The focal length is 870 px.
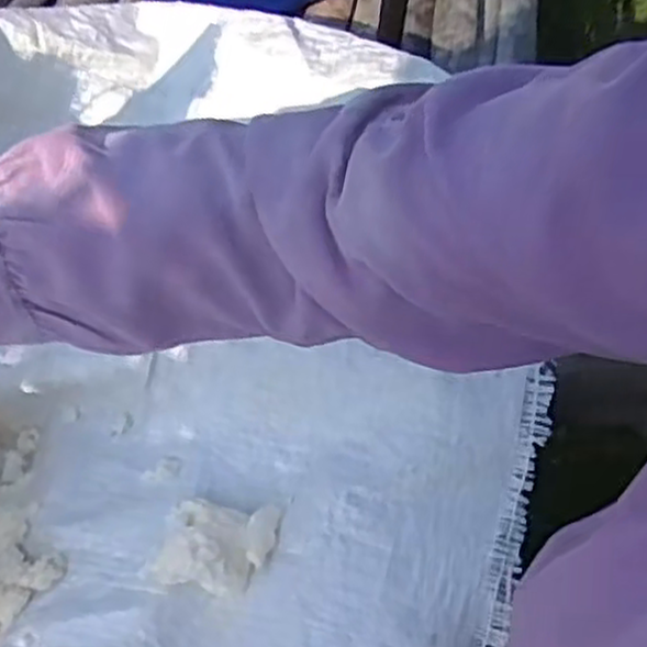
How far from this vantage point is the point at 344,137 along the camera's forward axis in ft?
1.03

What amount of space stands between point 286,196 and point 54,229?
97mm

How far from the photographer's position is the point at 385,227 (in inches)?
11.43

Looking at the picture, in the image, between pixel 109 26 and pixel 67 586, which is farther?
pixel 109 26

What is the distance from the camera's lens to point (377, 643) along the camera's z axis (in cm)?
46.4

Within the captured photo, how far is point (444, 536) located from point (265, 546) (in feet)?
0.34

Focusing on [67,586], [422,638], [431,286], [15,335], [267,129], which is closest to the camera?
[431,286]

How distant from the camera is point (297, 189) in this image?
0.32 metres

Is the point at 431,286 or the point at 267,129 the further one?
the point at 267,129

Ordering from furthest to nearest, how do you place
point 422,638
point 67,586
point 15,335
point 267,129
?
point 67,586, point 422,638, point 15,335, point 267,129

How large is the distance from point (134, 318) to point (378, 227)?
0.13m

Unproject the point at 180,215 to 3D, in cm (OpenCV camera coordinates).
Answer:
(-5.4, -4.1, 33.6)

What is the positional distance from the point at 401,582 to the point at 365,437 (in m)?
0.09

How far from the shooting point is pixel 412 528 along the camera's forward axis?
0.50 meters

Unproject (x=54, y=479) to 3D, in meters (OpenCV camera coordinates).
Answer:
(-0.169, 0.098, 0.560)

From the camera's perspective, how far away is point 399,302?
0.31 metres

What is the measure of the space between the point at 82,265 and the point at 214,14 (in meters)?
0.43

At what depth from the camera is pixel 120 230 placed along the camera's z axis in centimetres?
34.0

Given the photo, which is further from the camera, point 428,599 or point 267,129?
point 428,599

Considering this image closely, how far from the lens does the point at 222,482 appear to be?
1.809ft

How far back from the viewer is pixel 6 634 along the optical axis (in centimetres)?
51.6

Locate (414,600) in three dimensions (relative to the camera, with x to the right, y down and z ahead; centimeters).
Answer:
(5.0, 15.1, 47.5)

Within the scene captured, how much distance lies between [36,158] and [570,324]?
0.22m
